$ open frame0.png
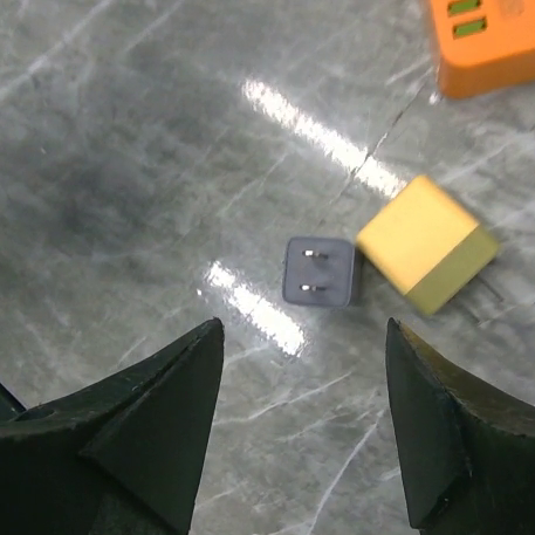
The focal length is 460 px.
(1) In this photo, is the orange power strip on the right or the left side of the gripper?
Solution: Right
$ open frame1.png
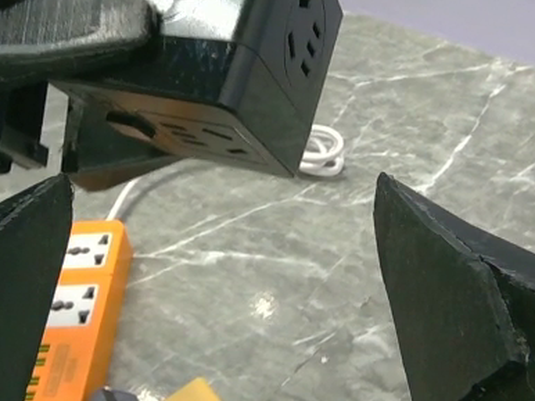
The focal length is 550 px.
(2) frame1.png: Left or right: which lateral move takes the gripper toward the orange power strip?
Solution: Left
